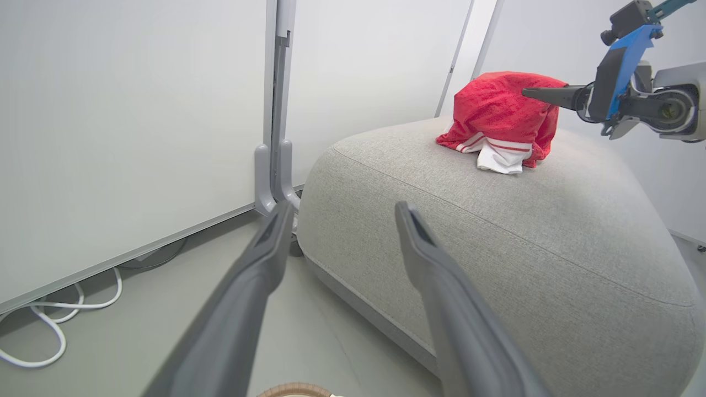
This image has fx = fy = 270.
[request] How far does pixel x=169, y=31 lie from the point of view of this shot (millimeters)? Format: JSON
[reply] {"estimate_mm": 428}
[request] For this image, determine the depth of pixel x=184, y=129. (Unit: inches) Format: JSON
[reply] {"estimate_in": 20.2}
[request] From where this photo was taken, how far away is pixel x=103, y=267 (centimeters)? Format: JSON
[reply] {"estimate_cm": 49.0}
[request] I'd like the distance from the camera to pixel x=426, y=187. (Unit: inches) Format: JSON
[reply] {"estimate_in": 15.0}
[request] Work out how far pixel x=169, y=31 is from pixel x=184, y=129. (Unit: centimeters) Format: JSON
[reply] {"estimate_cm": 17.0}
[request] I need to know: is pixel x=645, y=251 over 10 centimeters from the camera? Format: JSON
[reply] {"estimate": true}
